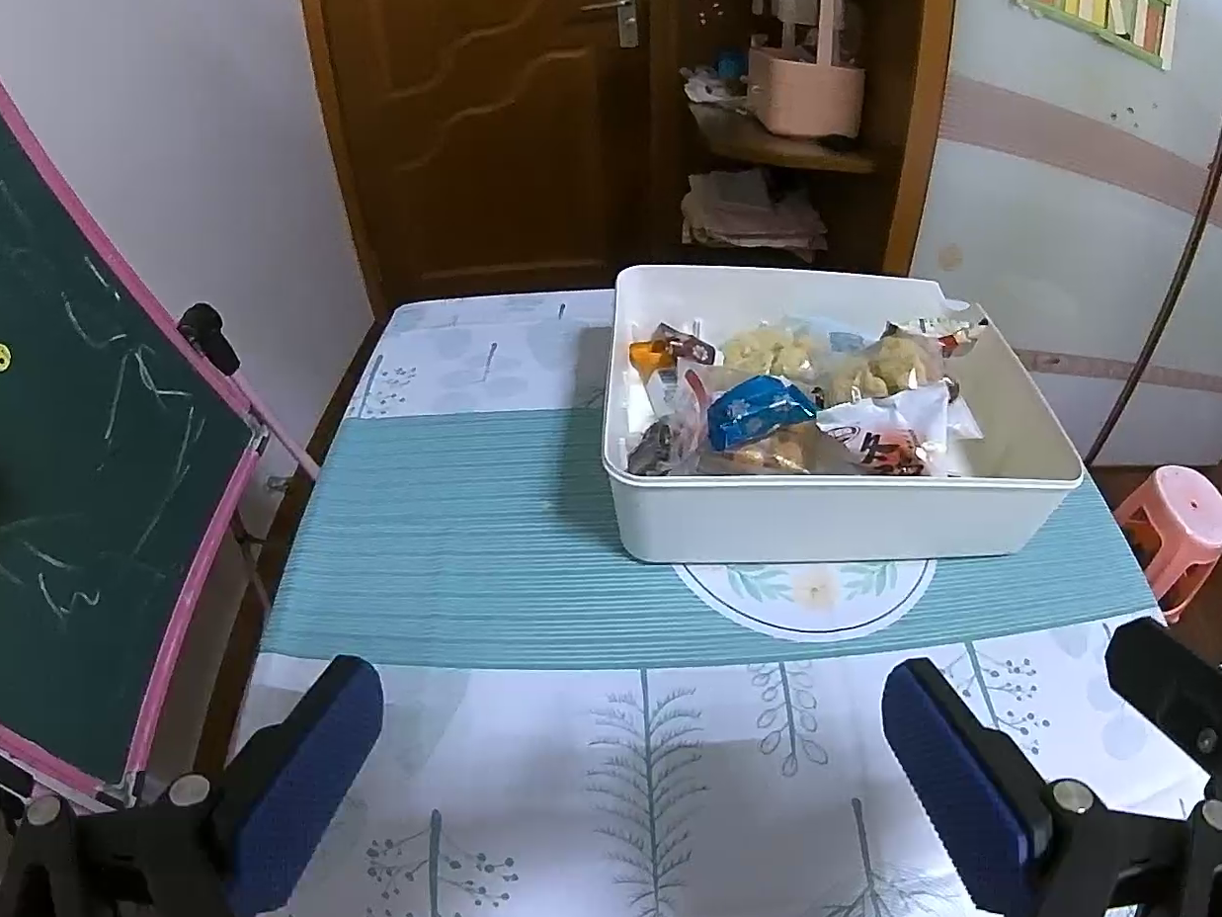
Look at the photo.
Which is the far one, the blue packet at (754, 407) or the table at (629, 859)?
I think the blue packet.
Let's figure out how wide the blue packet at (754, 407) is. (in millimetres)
Roughly 38 millimetres.
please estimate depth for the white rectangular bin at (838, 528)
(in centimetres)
34.4 centimetres, roughly.
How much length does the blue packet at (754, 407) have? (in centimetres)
I'd put the blue packet at (754, 407) at 6.6 centimetres.
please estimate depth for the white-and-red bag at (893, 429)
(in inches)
Looks like 14.2 inches.
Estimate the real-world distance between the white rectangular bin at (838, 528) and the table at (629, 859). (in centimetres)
I'd say 21.8 centimetres.
